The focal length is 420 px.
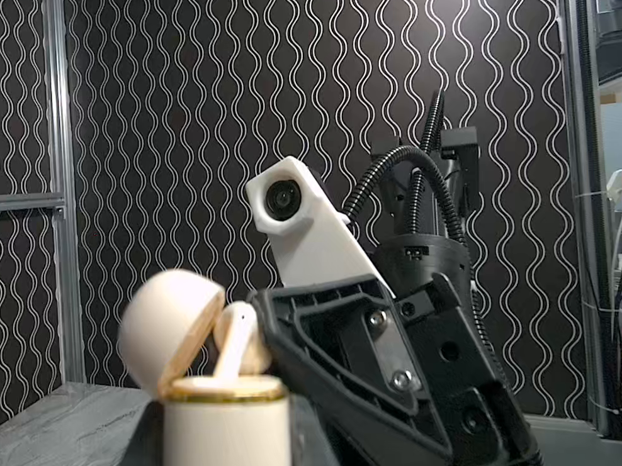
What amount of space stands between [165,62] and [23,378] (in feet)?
2.31

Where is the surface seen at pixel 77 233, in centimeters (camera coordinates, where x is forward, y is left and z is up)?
(95.1, 57.1, 0.0)

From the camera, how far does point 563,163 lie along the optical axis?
2.513 ft

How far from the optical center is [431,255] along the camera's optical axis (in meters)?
0.27

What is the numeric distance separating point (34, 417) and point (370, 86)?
2.846 feet

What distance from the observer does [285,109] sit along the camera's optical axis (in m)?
0.81

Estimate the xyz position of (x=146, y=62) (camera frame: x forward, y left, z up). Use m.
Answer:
(0.864, 0.369, 0.359)

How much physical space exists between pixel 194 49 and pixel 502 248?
0.68 meters

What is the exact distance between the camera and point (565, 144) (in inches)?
29.97

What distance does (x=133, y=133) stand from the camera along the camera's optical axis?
89.3 centimetres

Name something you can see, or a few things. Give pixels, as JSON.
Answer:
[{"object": "cream earbud", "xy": [238, 337]}]

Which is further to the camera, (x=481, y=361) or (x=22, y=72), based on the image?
(x=22, y=72)

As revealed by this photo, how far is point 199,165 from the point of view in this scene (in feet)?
2.84

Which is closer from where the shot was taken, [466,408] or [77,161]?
[466,408]

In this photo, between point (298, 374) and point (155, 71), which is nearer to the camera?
point (298, 374)

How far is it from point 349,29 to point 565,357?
631mm

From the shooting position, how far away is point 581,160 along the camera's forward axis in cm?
73.5

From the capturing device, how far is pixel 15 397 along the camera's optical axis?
0.81 m
